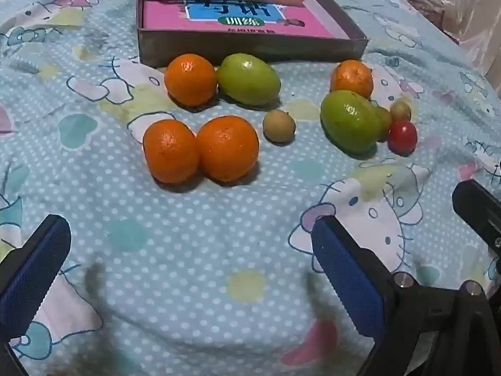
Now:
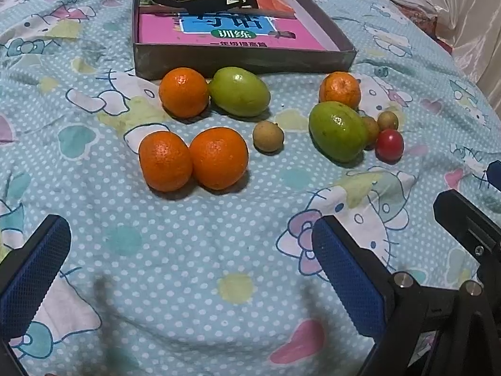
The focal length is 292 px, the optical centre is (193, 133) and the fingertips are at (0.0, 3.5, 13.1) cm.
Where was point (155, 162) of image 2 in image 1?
[160, 152]
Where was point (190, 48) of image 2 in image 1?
[197, 34]
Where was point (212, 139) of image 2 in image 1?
[220, 128]
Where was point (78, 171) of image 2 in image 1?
[78, 162]
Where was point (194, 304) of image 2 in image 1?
[201, 303]
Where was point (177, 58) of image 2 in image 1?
[183, 44]
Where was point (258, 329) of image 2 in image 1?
[269, 330]
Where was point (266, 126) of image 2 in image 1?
[277, 114]
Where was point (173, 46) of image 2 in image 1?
[180, 32]
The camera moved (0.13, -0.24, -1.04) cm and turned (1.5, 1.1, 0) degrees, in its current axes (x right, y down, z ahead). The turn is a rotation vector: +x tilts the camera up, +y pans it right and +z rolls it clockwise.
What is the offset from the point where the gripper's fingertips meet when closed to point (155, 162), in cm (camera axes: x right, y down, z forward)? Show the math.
Match in image 1: (160, 152)
Lens distortion: small
Without the rotation = (160, 152) rotated by (-1.5, -1.1, 0) degrees = (154, 160)
Disparity in y = 160 - 162 = -2 px, too small to triangulate
Depth by eye ≈ 16.7 cm
Right of the camera = (x - centre x) × depth / focal length = (155 - 193) × 16.7 / 292 = -2.2 cm
Down from the camera = (y - centre y) × depth / focal length = (162 - 133) × 16.7 / 292 = 1.7 cm
Offset = (right, down, depth) - fingertips = (-2.2, 1.7, 16.7) - (0.0, 3.5, 13.1) = (-2.2, -1.8, 3.6) cm
Would the fingertips close on that exact spot? no
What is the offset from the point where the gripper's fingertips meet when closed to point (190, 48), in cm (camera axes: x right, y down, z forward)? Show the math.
Match in image 1: (197, 34)
Lens distortion: small
Without the rotation = (197, 34) rotated by (-1.5, -1.1, 0) degrees = (191, 42)
Disparity in y = 42 - 48 = -6 px, too small to triangulate
Depth by eye ≈ 23.4 cm
Right of the camera ≈ -0.3 cm
Down from the camera ≈ -7.1 cm
Offset = (right, down, depth) - fingertips = (-0.3, -7.1, 23.4) - (0.0, 3.5, 13.1) = (-0.3, -10.6, 10.3) cm
Would the fingertips close on that exact spot? no
